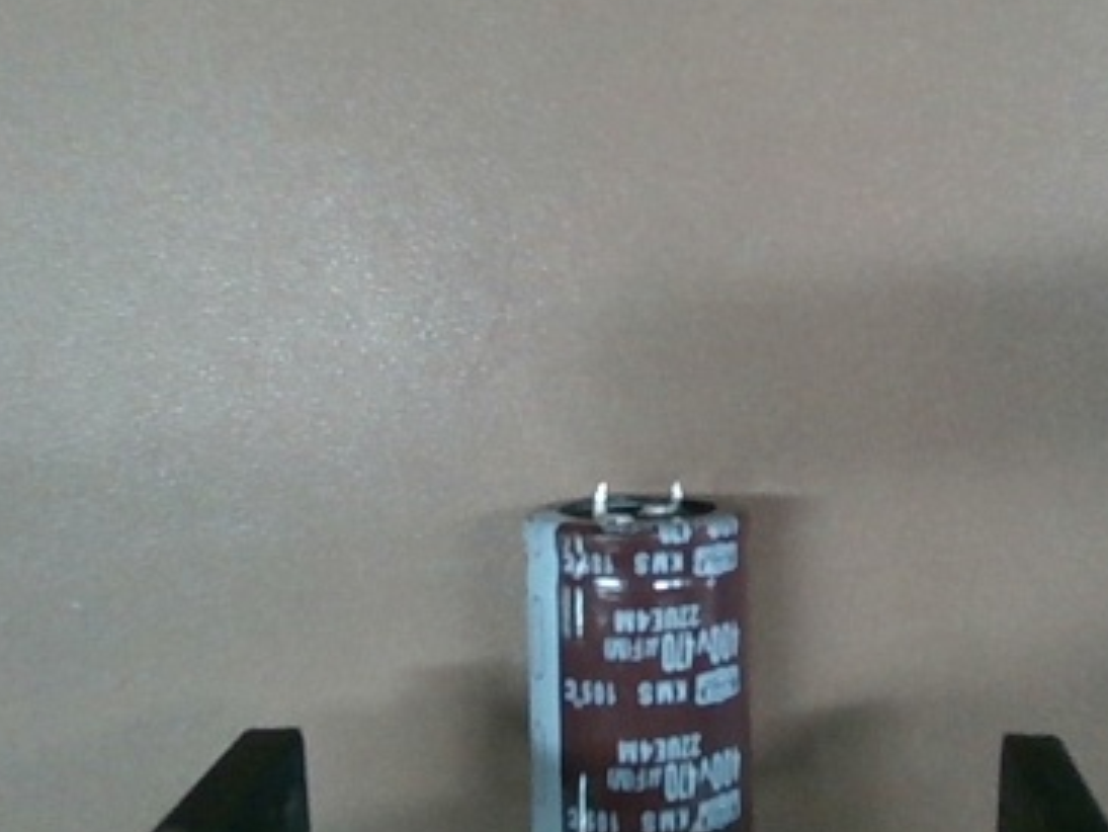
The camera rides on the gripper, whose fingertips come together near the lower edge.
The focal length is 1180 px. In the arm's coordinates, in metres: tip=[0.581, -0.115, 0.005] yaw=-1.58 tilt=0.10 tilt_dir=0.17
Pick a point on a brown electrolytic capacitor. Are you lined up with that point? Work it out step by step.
Brown electrolytic capacitor: pixel (648, 687)
Spot straight below the gripper: (652, 798)
Offset right in the image ~ 0.001 m
Offset up in the image ~ 0.021 m
Image right, in the arm's axes = (cos(yaw), sin(yaw)) = (cos(-1.58), sin(-1.58)) = (-0.009, -1.000)
Image up, in the arm's axes = (-sin(yaw), cos(yaw)) = (1.000, -0.009)
Move = offset right * image right + offset up * image up = 0.001 * (-0.009, -1.000) + 0.021 * (1.000, -0.009) = (0.021, -0.001) m
Goal = tip + move = (0.581, -0.115) + (0.021, -0.001) = (0.602, -0.116) m
Length of the move = sqrt(0.021**2 + (-0.001)**2) = 0.021 m
Lined up (within 0.02 m)? 0.021 >= 0.02, so no
